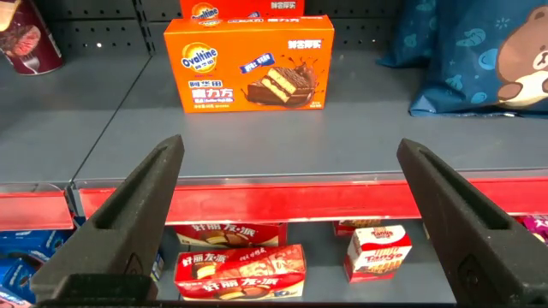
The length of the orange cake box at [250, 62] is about 0.171m.
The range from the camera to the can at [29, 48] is 0.406m.
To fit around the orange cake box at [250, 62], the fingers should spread 0.101m.
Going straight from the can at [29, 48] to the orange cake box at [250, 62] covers 0.352m.
